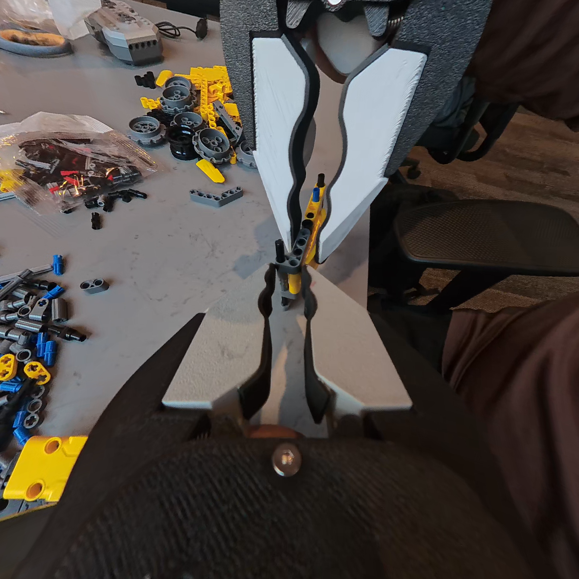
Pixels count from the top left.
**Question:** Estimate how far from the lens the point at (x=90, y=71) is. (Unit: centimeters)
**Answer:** 31.0

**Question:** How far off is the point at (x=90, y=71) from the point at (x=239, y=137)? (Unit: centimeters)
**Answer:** 23.9

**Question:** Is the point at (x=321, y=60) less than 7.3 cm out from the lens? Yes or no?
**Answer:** No

